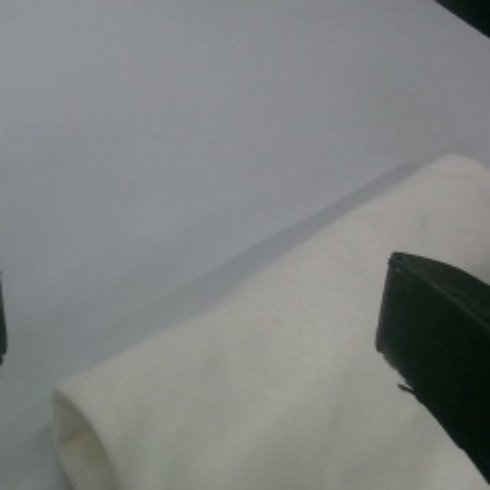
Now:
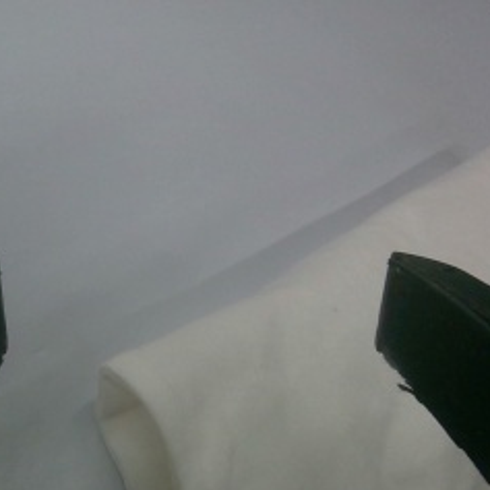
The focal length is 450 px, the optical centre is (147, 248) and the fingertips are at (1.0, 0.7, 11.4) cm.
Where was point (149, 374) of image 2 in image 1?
[97, 396]
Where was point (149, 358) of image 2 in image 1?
[98, 380]
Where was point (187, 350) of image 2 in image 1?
[138, 370]
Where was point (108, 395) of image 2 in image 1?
[62, 419]
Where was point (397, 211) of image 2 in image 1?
[345, 226]
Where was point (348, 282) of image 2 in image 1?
[296, 295]
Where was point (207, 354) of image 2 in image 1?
[159, 373]
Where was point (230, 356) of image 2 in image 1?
[182, 373]
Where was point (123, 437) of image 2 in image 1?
[76, 461]
